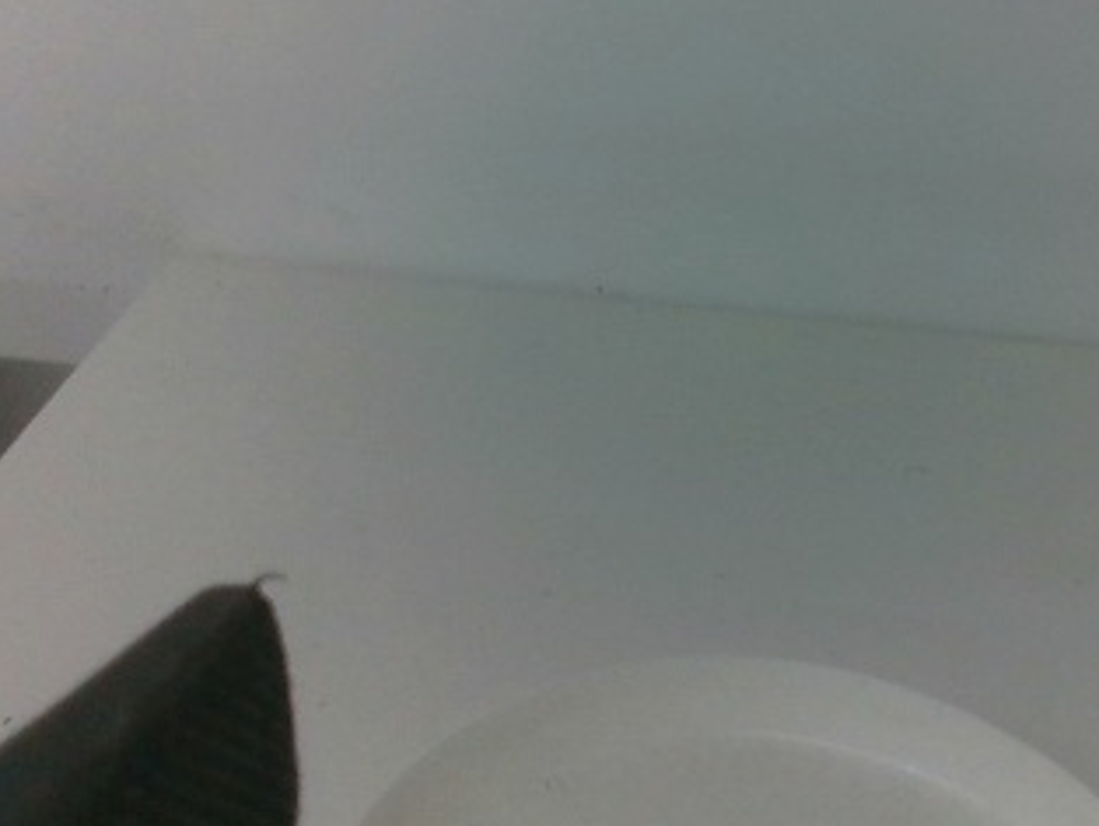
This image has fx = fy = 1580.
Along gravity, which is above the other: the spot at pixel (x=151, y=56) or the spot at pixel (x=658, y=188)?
The spot at pixel (x=151, y=56).
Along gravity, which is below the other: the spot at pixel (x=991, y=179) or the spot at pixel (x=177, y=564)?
The spot at pixel (x=177, y=564).
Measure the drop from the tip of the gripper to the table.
0.199 m.
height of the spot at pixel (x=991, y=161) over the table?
0.077 m.
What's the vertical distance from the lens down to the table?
0.275 m.
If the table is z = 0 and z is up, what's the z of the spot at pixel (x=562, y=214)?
0.035 m.
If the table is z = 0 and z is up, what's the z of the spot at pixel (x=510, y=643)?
0.000 m.
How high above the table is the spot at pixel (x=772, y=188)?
0.056 m.
